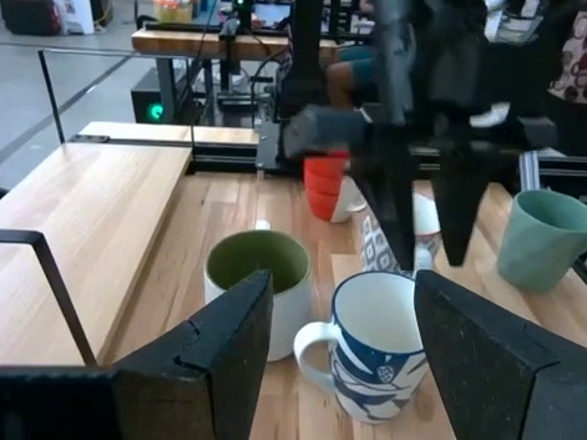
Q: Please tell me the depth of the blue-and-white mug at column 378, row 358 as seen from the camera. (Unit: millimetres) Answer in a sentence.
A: The blue-and-white mug at column 378, row 358 lies at roughly 272 mm from the camera.
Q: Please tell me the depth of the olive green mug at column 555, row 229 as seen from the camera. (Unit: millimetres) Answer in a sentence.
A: The olive green mug at column 555, row 229 lies at roughly 416 mm from the camera.
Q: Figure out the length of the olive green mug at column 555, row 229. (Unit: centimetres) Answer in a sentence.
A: The longest side of the olive green mug at column 555, row 229 is approximately 11.7 cm.
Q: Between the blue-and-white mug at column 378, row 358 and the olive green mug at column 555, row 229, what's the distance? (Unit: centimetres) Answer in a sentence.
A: The distance separating the blue-and-white mug at column 378, row 358 and the olive green mug at column 555, row 229 is roughly 26.6 cm.
